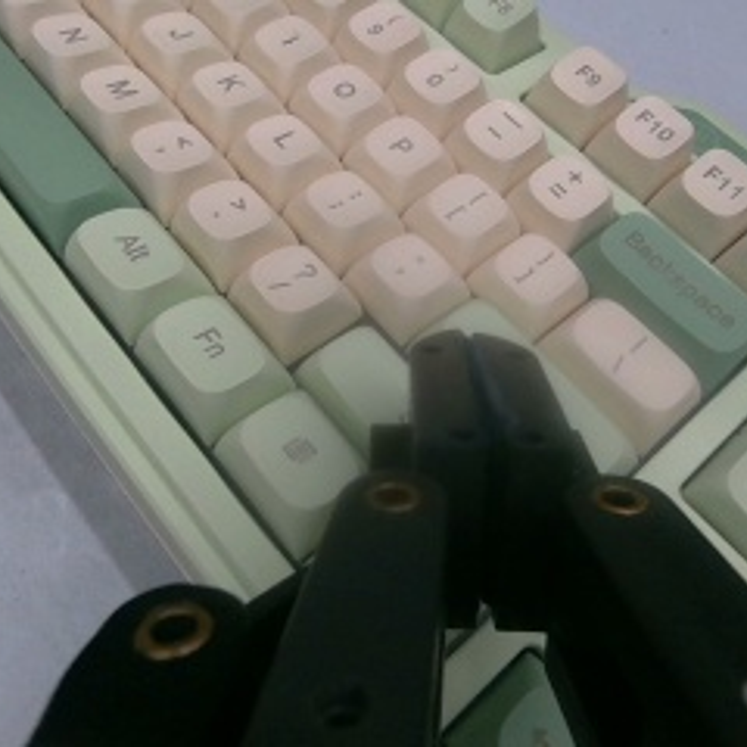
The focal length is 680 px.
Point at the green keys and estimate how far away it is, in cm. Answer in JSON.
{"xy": [359, 375], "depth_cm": 11.0}
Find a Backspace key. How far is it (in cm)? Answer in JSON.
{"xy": [667, 287], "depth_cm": 12.7}
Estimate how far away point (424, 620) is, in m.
0.057
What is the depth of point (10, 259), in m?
0.120
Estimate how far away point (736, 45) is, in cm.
24.3
